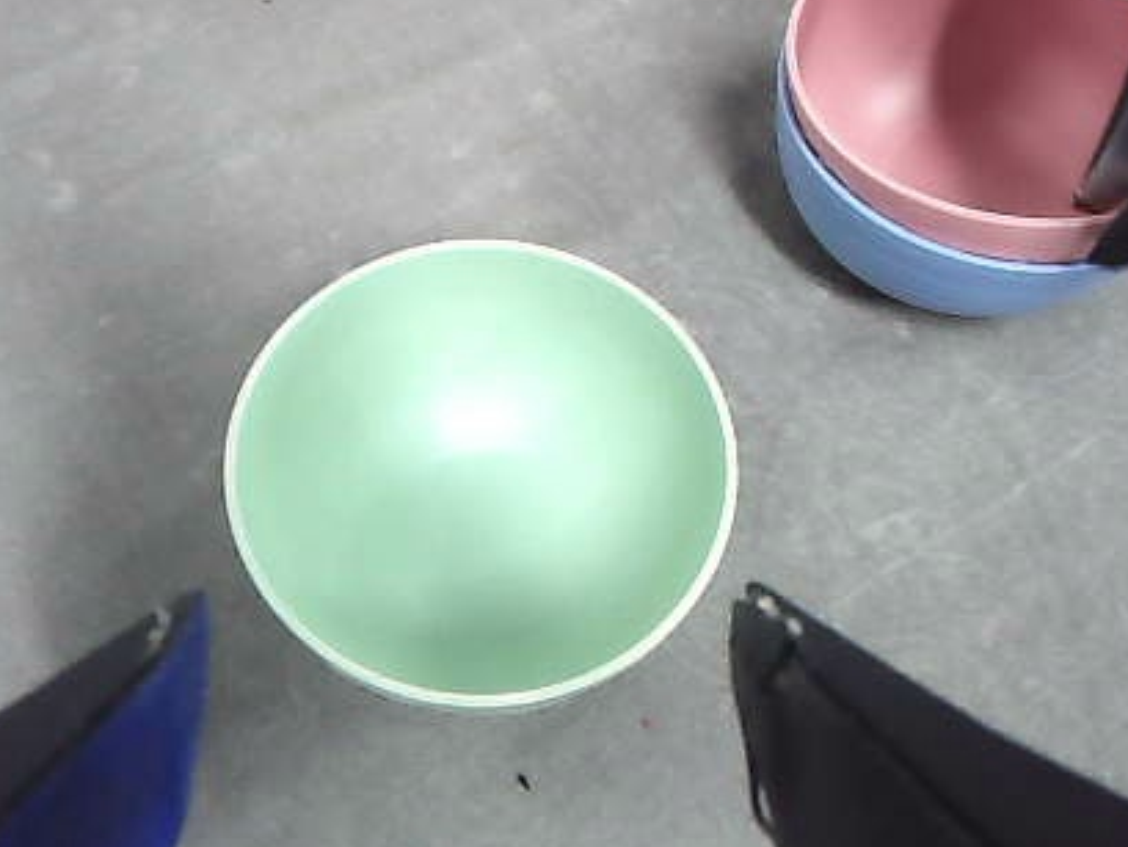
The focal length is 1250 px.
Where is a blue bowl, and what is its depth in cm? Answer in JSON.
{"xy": [908, 266], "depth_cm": 41.8}
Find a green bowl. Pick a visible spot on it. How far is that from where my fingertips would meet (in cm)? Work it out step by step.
Where the fingertips would meet: pixel (472, 630), depth ~ 13.3 cm
Green bowl: pixel (481, 442), depth ~ 43.9 cm
Forward = object depth - fingertip depth = 43.9 - 13.3 = 30.6 cm
Right of the fingertips ~ 0.3 cm
Down from the fingertips ~ -0.4 cm
Distance = sqrt(forward**2 + right**2 + down**2) = sqrt(30.6**2 + 0.3**2 + (-0.4)**2) = 30.6 cm
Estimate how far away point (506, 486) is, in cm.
43.4
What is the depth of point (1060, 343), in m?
0.468
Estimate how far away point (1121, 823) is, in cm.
8.4
